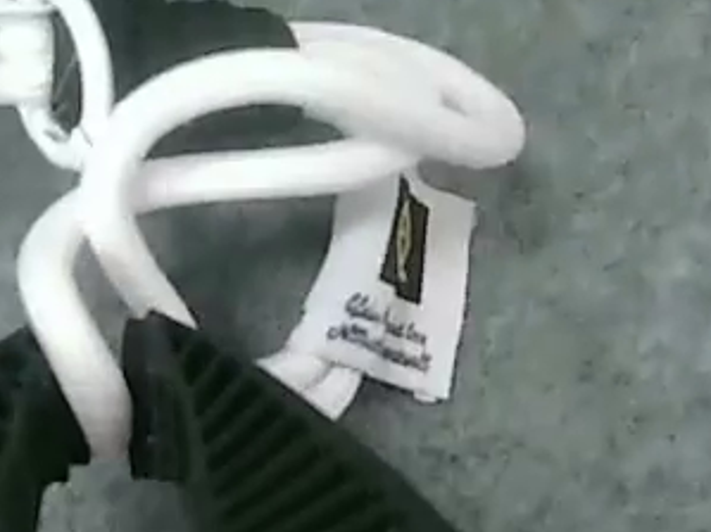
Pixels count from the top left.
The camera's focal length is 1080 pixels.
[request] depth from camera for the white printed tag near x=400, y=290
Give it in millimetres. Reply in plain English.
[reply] In this image, the depth of the white printed tag near x=400, y=290 is roughly 143 millimetres.
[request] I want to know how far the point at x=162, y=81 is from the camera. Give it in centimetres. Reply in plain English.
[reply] Measured from the camera, the point at x=162, y=81 is 11.5 centimetres away.
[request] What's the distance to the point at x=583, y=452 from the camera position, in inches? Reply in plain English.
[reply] Measured from the camera, the point at x=583, y=452 is 6.0 inches away.
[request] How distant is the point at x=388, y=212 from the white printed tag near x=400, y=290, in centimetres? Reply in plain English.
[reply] Going straight from the white printed tag near x=400, y=290 to the point at x=388, y=212 covers 1.0 centimetres.
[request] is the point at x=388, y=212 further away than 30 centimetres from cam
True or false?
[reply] False.
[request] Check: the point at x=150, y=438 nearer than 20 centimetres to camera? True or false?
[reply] True.
